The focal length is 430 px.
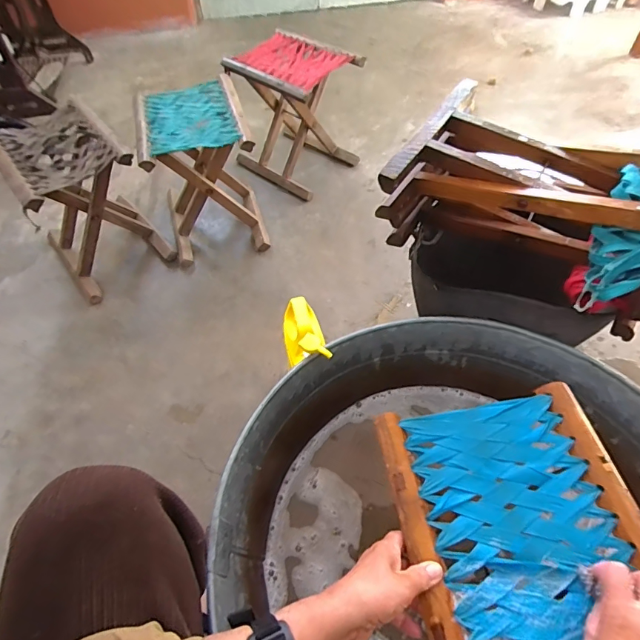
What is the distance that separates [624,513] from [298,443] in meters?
0.43

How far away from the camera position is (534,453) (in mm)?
502

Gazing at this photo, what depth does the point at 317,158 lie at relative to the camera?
4.485ft

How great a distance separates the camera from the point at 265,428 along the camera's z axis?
24.90 inches

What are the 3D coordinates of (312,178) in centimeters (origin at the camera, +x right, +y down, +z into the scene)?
(-2.7, -43.2, 132.4)

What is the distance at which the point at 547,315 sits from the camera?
0.67 meters

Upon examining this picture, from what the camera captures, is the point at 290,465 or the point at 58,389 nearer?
the point at 290,465

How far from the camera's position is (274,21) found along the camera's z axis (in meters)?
1.96

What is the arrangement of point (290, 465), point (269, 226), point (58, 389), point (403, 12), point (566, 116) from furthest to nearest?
point (403, 12) > point (566, 116) > point (269, 226) > point (58, 389) > point (290, 465)

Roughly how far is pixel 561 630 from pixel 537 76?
1926 millimetres

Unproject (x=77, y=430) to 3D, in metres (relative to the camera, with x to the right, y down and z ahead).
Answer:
(-0.492, 0.223, 0.834)

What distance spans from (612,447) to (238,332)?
2.394 feet

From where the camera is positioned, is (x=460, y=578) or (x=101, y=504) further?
(x=460, y=578)

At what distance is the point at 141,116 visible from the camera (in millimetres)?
941

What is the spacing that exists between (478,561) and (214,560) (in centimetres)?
29.7

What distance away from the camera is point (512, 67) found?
1.73 m

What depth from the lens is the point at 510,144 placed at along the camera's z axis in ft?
2.29

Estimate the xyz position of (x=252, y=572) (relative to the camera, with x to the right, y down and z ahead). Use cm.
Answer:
(-9.6, 35.5, 58.6)

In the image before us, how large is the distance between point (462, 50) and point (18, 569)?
2.13m

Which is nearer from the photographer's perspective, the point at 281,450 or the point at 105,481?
the point at 105,481

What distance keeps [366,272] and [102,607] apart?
0.90 m

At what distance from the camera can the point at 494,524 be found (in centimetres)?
46.1

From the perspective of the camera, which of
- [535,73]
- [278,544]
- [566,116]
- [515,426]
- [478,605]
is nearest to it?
[478,605]
